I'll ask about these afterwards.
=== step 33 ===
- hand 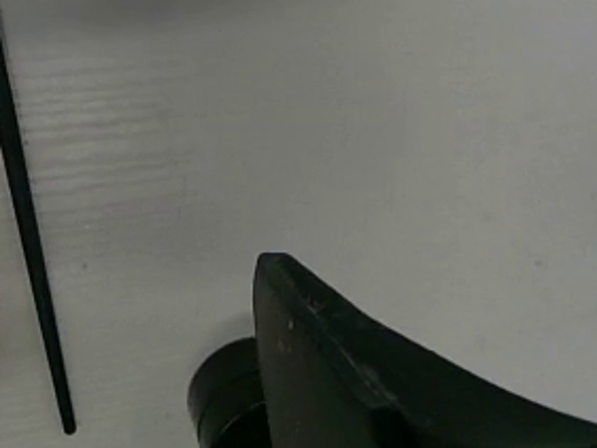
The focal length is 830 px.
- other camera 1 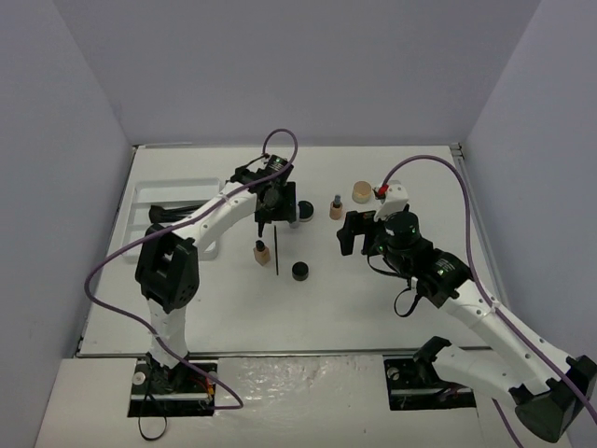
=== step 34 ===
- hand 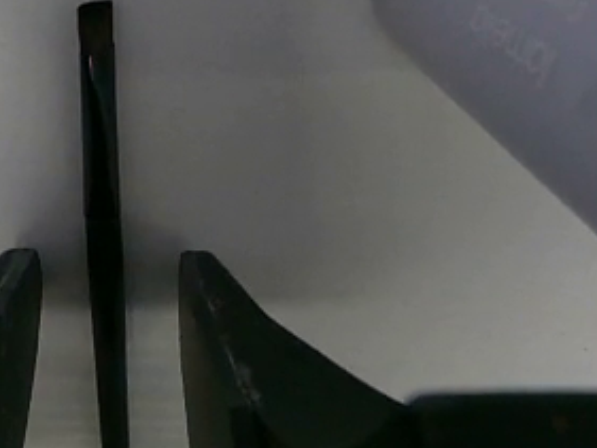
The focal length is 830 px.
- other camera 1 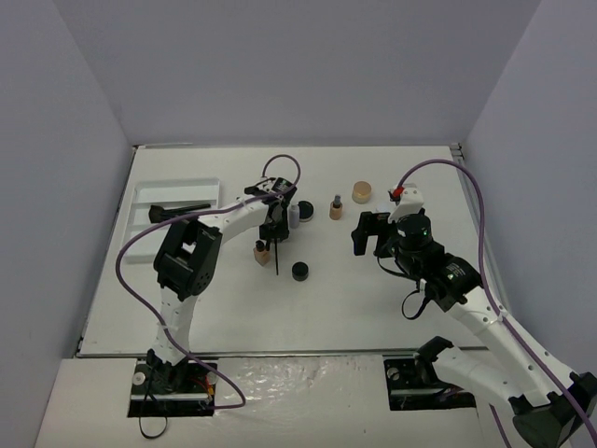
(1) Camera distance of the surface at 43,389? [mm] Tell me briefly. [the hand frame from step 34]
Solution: I'd estimate 156 millimetres.
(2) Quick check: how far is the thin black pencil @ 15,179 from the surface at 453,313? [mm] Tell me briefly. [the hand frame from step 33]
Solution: The distance is about 156 millimetres.
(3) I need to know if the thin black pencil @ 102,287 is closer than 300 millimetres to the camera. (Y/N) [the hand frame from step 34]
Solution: Y
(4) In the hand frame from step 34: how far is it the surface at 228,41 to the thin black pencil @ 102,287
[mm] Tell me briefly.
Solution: Looks like 49 millimetres.
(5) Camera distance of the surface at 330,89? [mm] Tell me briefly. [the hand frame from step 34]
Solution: Estimated at 135 millimetres.
